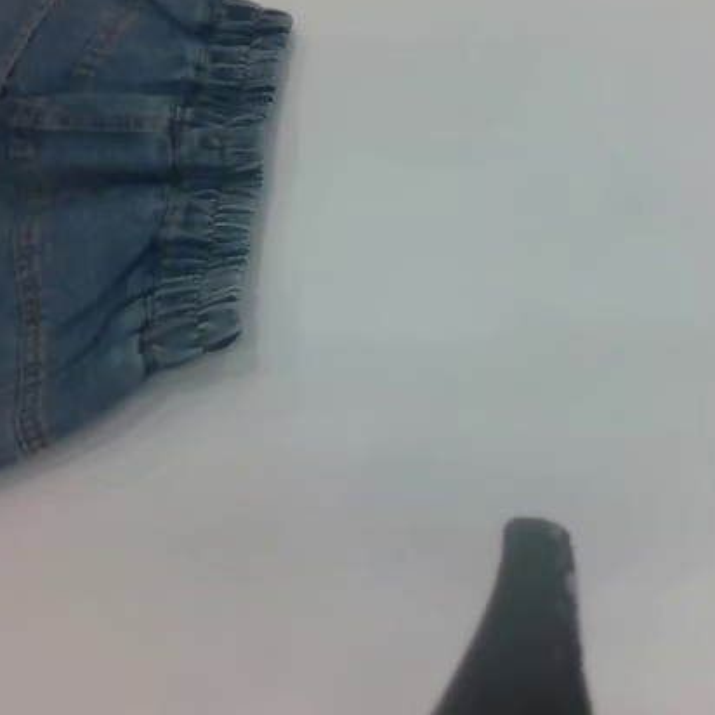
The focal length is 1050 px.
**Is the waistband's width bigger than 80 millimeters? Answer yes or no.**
No

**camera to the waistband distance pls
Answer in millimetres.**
496 millimeters

